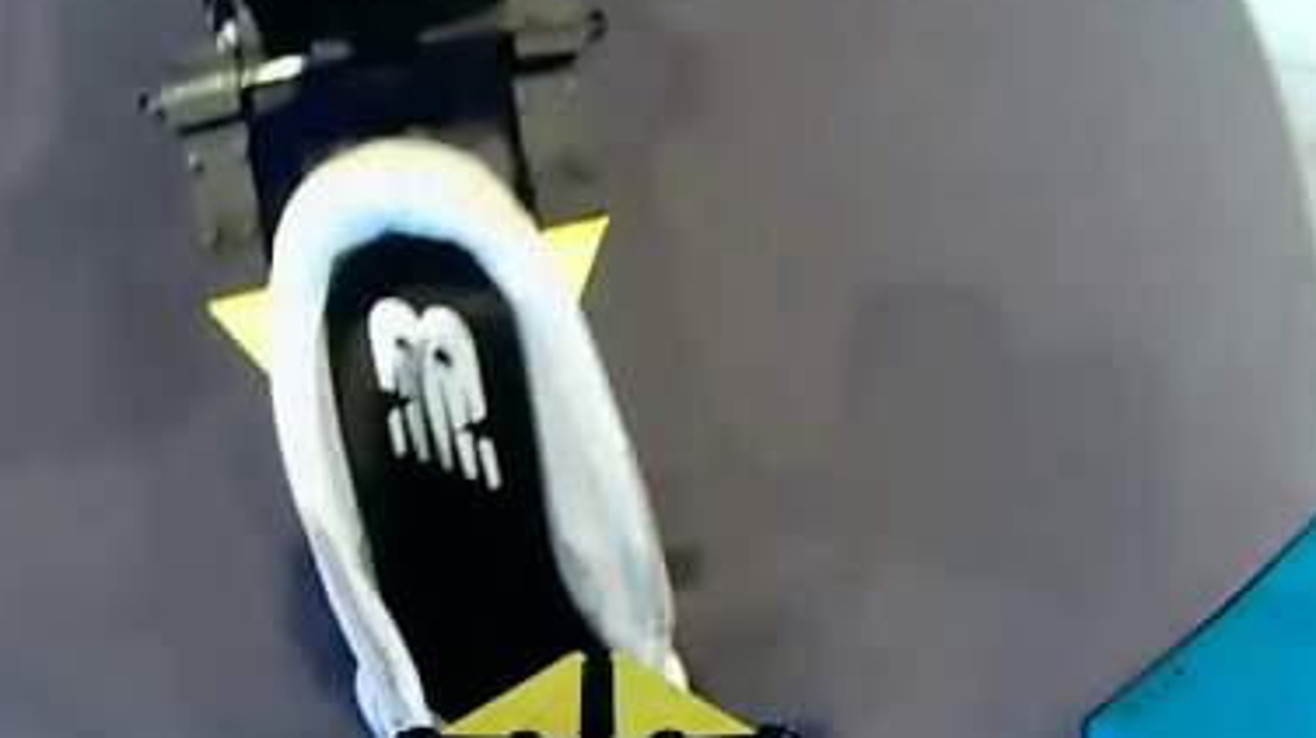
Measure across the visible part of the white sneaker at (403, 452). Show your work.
Real span ≈ 8.2 cm
Opposite edges: (290, 489), (607, 388)
Apparent span = √((607 − 290)² + (489 − 388)²) = 333 px
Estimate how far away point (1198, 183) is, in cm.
30.9
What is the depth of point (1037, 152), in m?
0.289
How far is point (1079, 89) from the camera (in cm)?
29.3
